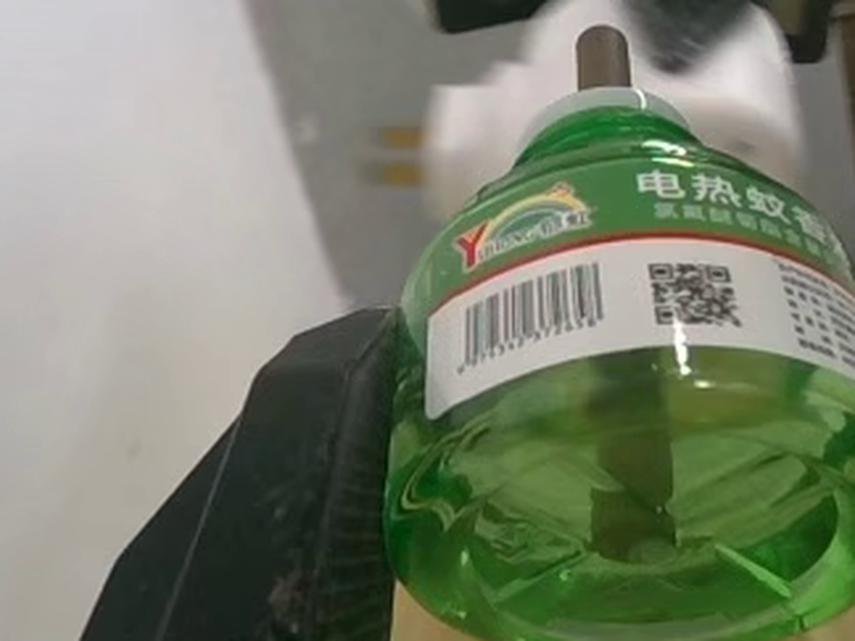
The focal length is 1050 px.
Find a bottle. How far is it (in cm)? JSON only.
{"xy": [608, 449], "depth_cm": 7.4}
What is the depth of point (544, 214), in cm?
8.2
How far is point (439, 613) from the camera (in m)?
0.09
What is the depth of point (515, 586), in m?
0.09
